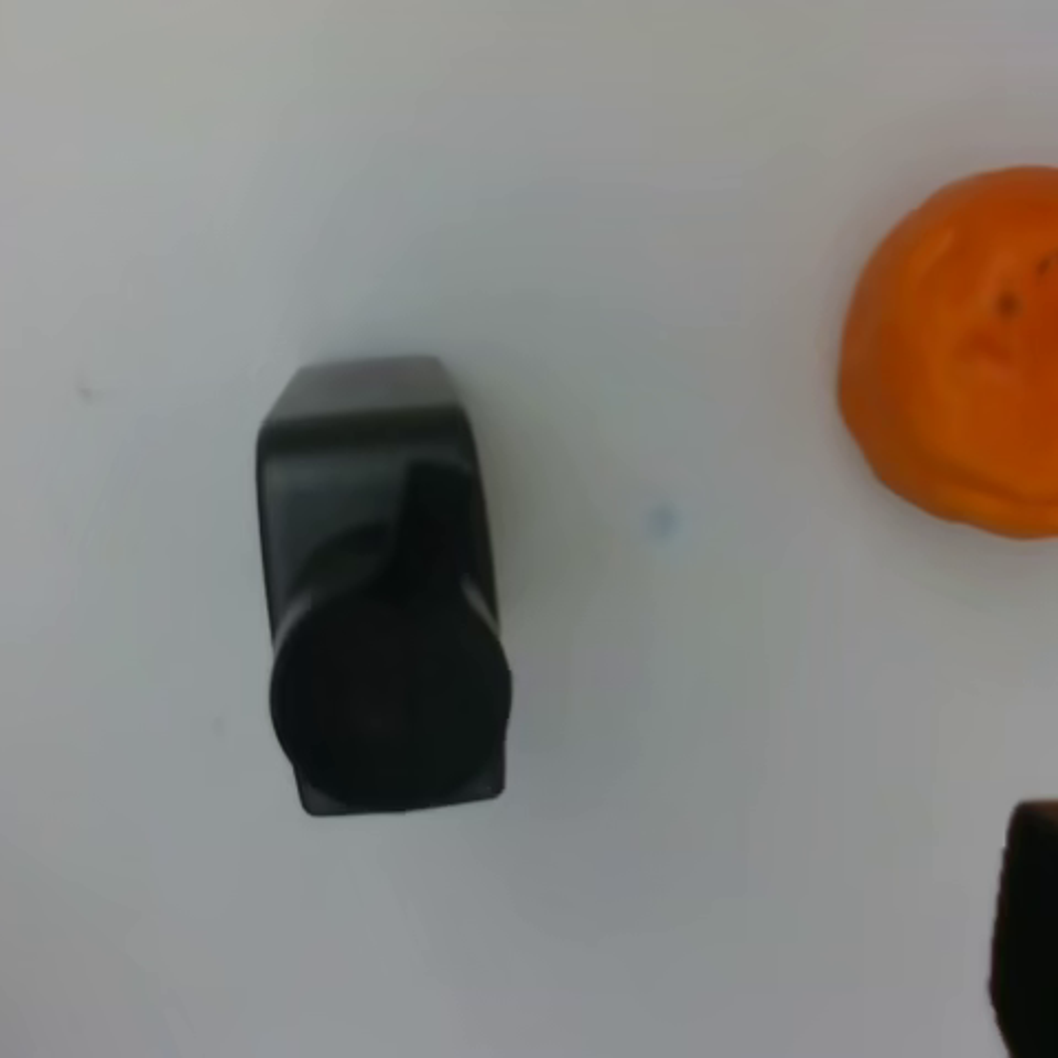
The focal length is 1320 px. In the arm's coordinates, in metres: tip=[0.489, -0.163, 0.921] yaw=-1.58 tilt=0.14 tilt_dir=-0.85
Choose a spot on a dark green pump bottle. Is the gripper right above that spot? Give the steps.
Dark green pump bottle: at (386, 598)
Spot straight below the gripper: (430, 646)
Offset right in the picture ≈ -0.005 m
Offset up in the picture ≈ 0.007 m
Picture right, in the arm's axes = (cos(yaw), sin(yaw)) = (cos(-1.58), sin(-1.58)) = (-0.009, -1.000)
Picture up, in the arm's axes = (-sin(yaw), cos(yaw)) = (1.000, -0.009)
Move = offset right × picture right + offset up × picture up = -0.005 × (-0.009, -1.000) + 0.007 × (1.000, -0.009) = (0.007, 0.005) m
New position = tip + move = (0.489, -0.163) + (0.007, 0.005) = (0.496, -0.158) m
Distance to move = √(0.007² + 0.005²) = 0.009 m
Lined up (within 0.02 m)? 0.009 < 0.02, so yes
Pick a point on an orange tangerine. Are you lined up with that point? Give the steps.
Orange tangerine: at (997, 351)
Spot straight below the gripper: (430, 646)
Offset right in the picture ≈ 0.114 m
Offset up in the picture ≈ 0.024 m
Picture right, in the arm's axes = (cos(yaw), sin(yaw)) = (cos(-1.58), sin(-1.58)) = (-0.009, -1.000)
Picture up, in the arm's axes = (-sin(yaw), cos(yaw)) = (1.000, -0.009)
Move = offset right × picture right + offset up × picture up = 0.114 × (-0.009, -1.000) + 0.024 × (1.000, -0.009) = (0.023, -0.114) m
New position = tip + move = (0.489, -0.163) + (0.023, -0.114) = (0.512, -0.277) m
Distance to move = √(0.023² + (-0.114)²) = 0.116 m
Lined up (within 0.02 m)? 0.116 ≥ 0.02, so no
